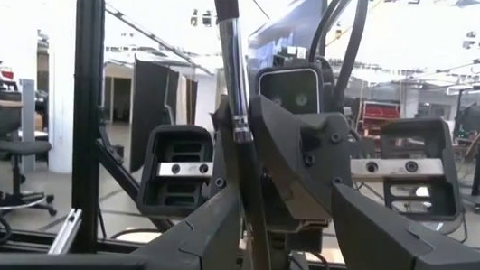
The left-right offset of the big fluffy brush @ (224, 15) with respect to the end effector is 0.8 in left.
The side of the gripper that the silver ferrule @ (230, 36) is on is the left.
